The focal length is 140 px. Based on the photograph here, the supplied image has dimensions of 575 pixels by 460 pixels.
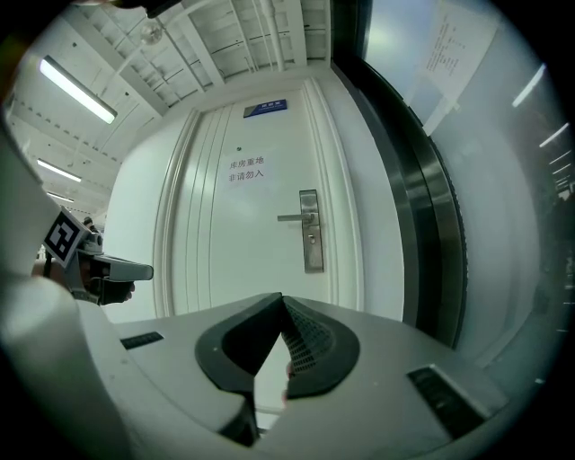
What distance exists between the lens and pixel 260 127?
69.6 centimetres

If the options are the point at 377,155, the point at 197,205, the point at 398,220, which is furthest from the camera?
the point at 197,205

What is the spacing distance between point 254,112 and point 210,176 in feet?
1.755

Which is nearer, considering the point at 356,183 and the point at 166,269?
the point at 356,183

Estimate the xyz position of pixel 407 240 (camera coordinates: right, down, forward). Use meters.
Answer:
(0.461, 0.047, 0.416)

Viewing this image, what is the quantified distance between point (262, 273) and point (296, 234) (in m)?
0.211

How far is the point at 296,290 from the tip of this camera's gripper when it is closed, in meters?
0.434

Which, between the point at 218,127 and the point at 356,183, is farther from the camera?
the point at 218,127

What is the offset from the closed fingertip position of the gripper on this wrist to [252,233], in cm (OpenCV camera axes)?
(-13.7, -3.1, 45.9)

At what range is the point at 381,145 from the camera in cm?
51.6

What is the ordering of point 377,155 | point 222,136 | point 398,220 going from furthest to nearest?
point 222,136 > point 377,155 > point 398,220

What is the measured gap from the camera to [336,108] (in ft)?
2.051

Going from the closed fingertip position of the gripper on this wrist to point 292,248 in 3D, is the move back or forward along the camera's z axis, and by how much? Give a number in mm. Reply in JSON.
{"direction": "forward", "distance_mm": 425}

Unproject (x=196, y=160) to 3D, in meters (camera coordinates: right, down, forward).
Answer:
(-0.576, -0.431, 0.715)

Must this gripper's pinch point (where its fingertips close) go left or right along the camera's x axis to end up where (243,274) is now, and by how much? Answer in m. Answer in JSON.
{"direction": "left", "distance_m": 0.176}

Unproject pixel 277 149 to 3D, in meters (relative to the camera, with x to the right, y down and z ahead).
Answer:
(-0.050, -0.406, 0.642)

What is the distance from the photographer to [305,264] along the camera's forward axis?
0.508m

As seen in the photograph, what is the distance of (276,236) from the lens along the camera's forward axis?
0.549 meters

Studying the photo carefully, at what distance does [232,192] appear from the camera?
24.47 inches

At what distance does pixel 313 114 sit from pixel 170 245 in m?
1.080

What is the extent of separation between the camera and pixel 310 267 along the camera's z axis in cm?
50.2

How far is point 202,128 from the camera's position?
790mm

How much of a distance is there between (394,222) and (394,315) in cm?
37.5

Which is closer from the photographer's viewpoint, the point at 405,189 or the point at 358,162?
the point at 405,189

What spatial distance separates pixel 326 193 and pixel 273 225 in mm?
254

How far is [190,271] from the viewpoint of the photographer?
1.855 ft

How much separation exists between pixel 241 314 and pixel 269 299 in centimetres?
2.9
